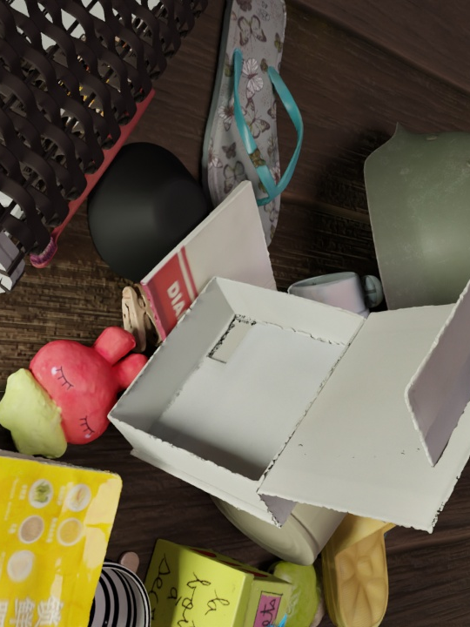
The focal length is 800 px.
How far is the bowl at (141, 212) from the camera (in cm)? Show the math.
Edge pixels: (95, 249), (183, 163)
Actual size ≈ 10.6 cm
Size in the image = sqrt((183 - 95)^2 + (249 - 163)^2) = 123 px
Depth = focal length * actual size / size in the image = 800 * 10.6 / 123 = 68.9 cm
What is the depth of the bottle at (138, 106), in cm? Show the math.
Edge pixels: (61, 10), (126, 140)
Actual size ≈ 11.5 cm
Size in the image = sqrt((126 - 61)^2 + (140 - 10)^2) = 145 px
Depth = focal length * actual size / size in the image = 800 * 11.5 / 145 = 63.4 cm
